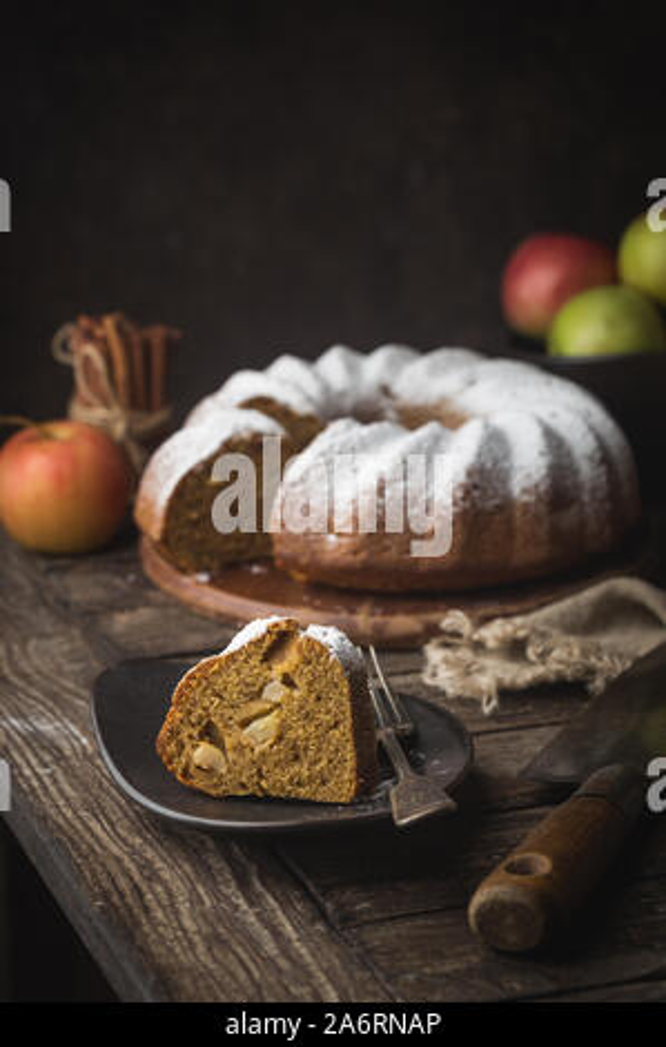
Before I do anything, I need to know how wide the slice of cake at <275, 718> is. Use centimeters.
8.5 cm

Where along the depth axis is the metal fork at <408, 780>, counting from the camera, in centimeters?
82.2 cm

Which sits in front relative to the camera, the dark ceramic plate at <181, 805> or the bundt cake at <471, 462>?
the dark ceramic plate

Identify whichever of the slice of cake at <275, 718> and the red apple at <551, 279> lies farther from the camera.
the red apple

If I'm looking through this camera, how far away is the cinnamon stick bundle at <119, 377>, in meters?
1.287 m

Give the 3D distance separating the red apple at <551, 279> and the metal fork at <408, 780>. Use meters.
0.512 m

